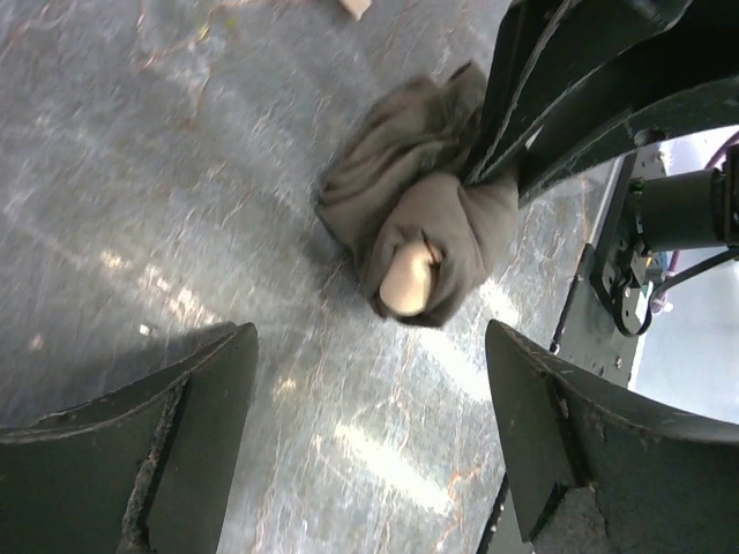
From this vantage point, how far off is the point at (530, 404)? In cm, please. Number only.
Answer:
10.6
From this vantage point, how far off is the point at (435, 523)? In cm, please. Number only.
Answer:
21.1
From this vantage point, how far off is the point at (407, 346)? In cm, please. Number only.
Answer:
20.4
